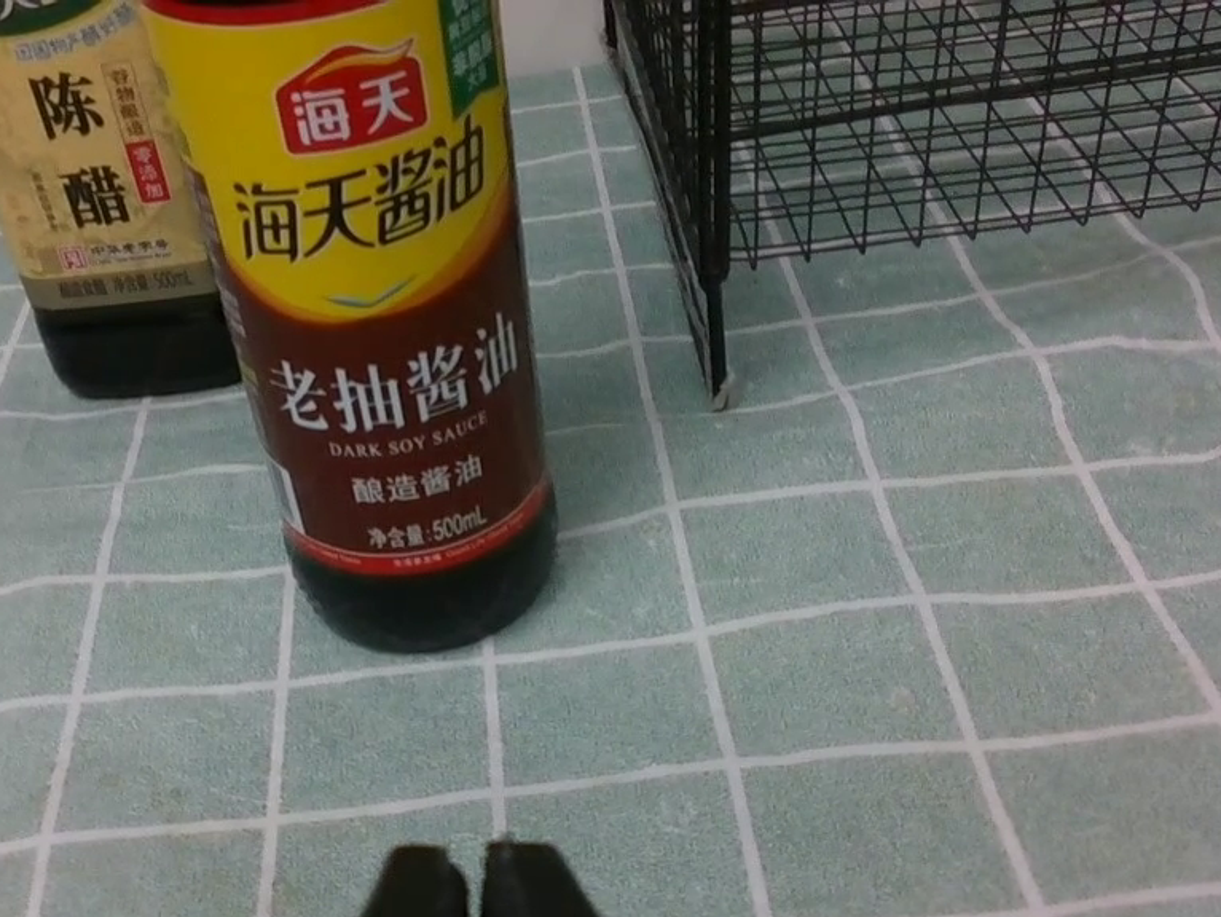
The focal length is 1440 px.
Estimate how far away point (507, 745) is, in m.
0.305
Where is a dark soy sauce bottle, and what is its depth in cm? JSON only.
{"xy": [384, 321], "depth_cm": 27.0}
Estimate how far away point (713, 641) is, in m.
0.320
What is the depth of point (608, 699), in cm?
31.1
